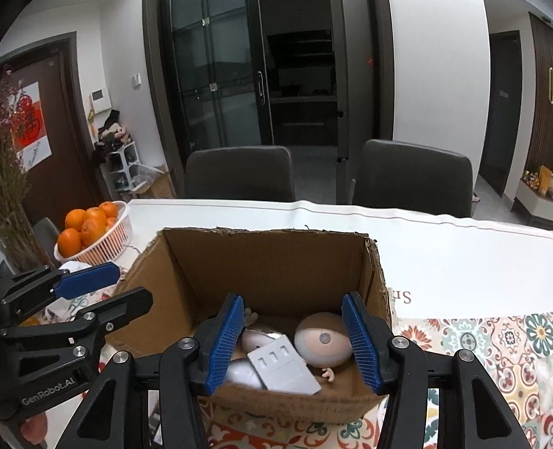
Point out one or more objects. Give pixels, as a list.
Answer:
- white plate (282, 367)

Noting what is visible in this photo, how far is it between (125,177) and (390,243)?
189.1 centimetres

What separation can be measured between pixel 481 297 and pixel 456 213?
0.385 metres

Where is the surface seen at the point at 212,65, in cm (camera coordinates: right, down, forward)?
(-43.2, -104.1, 123.7)

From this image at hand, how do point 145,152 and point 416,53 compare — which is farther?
point 145,152

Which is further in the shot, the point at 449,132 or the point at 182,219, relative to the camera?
the point at 449,132

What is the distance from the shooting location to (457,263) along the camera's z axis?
335 millimetres

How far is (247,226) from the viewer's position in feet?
1.691

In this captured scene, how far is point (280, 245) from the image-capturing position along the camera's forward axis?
0.758 feet

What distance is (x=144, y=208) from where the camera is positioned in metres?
0.676

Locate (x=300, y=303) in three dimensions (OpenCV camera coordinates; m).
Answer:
(0.029, 0.097, 0.276)

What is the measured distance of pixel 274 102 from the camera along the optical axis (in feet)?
9.540

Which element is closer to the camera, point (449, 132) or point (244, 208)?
point (244, 208)

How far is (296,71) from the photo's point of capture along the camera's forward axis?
2763mm

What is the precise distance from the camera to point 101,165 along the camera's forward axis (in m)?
1.522

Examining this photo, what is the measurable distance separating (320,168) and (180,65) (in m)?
1.793

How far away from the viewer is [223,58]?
1.198 meters

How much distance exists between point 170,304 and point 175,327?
0.032 m
